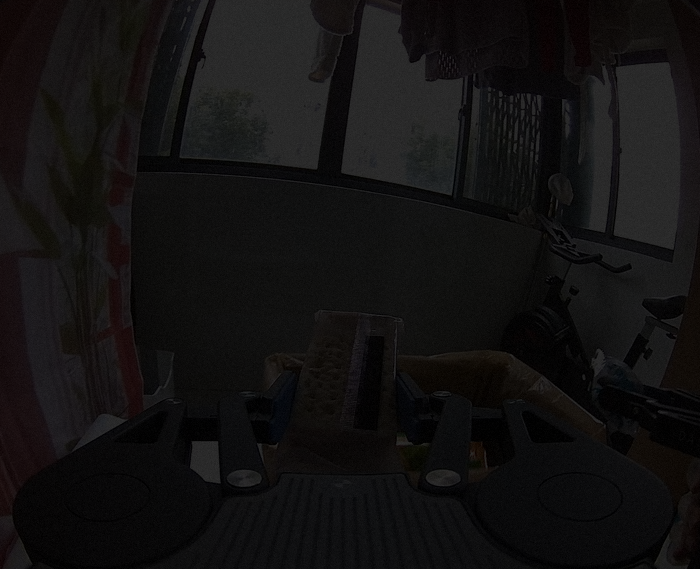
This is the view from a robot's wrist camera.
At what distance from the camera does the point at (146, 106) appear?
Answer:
1.24m
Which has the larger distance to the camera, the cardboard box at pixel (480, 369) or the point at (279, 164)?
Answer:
The point at (279, 164)
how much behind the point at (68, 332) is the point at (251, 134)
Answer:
1.00m
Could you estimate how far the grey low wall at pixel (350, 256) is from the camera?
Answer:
1.55m
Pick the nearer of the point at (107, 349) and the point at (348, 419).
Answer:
The point at (348, 419)
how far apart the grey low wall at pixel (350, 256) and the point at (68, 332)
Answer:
1.24m
